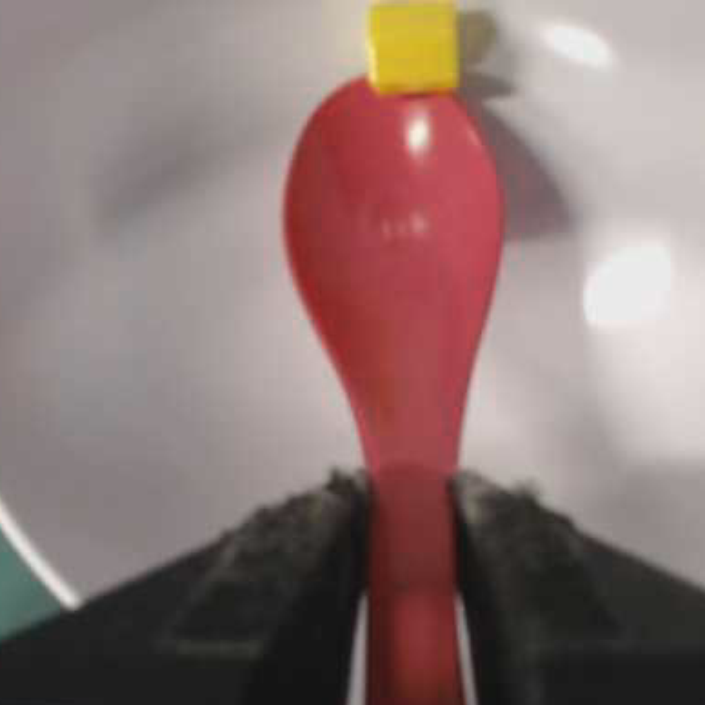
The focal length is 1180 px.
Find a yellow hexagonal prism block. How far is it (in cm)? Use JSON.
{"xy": [413, 42], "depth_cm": 18.1}
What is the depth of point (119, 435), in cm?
20.3
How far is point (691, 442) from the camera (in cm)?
19.8
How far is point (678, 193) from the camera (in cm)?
20.2
